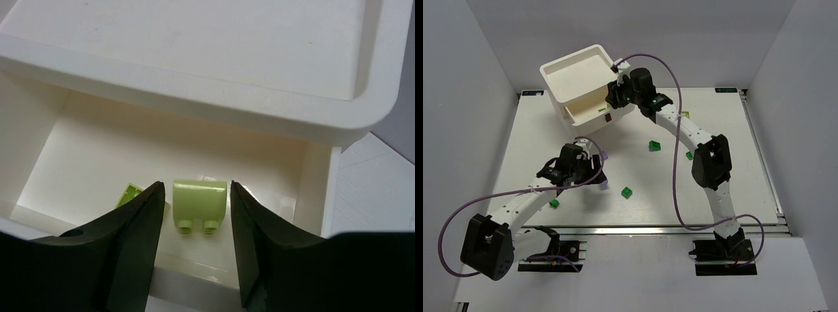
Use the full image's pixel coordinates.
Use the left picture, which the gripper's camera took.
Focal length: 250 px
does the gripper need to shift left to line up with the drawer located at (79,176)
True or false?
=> True.
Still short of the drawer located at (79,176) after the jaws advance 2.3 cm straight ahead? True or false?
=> True.
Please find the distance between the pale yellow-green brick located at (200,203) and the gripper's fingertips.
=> 1.5 cm.
